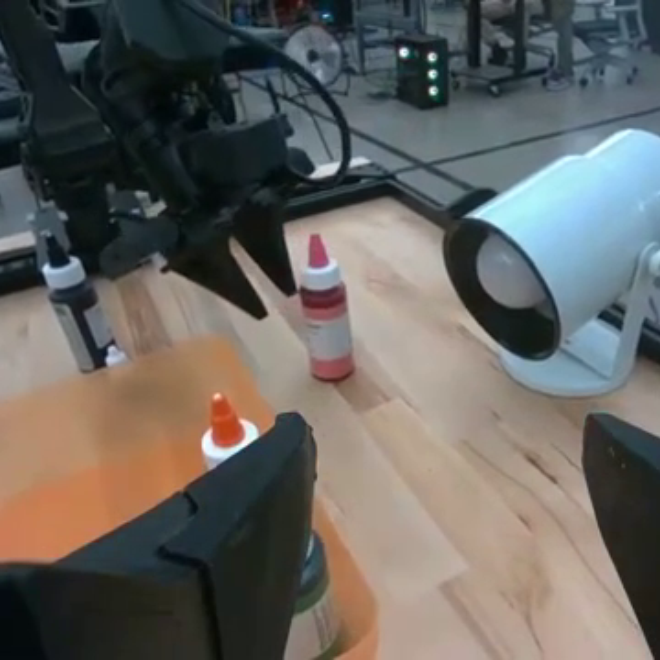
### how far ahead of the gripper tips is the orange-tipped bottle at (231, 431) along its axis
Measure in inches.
Looks like 4.5 in.

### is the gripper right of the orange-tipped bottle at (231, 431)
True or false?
True

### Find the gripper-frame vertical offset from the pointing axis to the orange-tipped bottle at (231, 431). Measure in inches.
The gripper should go 2.6 in down.

